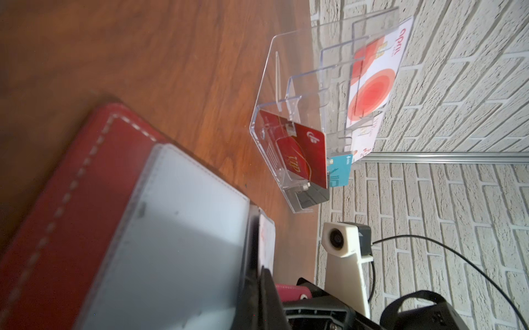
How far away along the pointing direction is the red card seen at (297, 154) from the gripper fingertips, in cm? 8.4 centimeters.
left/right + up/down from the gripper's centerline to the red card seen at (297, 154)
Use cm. Right: 3.4 centimeters, then up: 3.0 centimeters.
